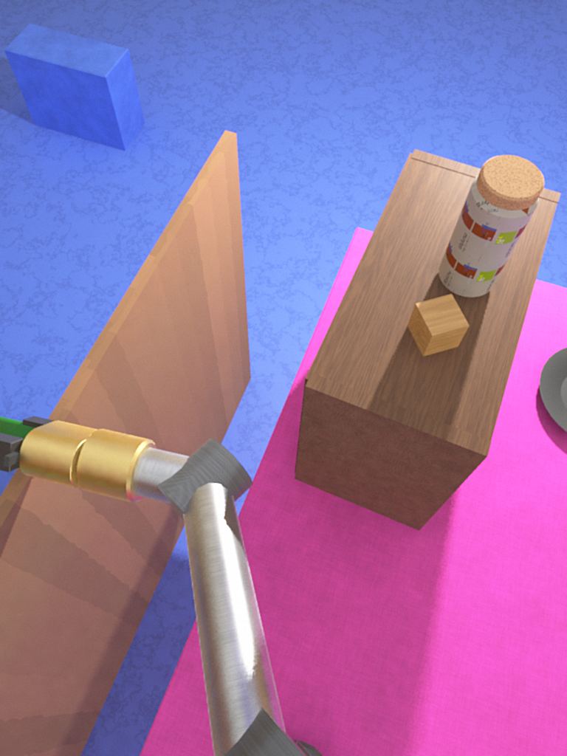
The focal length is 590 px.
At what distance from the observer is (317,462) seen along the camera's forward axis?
2.431 ft

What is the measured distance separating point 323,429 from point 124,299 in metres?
0.358

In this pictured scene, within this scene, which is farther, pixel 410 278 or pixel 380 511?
pixel 380 511

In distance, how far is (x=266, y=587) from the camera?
763mm

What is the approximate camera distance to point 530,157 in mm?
2212

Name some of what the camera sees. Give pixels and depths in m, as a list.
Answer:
- jar (490,224): 0.535 m

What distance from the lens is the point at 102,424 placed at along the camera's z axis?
0.849 meters

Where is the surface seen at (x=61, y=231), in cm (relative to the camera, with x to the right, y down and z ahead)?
(-74.9, -49.5, 199.8)

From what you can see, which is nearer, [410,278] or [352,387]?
[352,387]

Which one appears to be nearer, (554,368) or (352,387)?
(352,387)

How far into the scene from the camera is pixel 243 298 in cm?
137.0

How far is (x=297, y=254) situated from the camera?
6.471 ft

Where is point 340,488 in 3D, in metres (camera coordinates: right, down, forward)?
(0.076, 0.147, 0.787)

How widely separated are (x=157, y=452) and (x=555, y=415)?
58.5cm

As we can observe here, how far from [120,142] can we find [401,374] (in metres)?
1.917

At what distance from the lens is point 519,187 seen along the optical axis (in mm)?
514

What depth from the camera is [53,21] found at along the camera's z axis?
2.544 m

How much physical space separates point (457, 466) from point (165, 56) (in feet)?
7.968
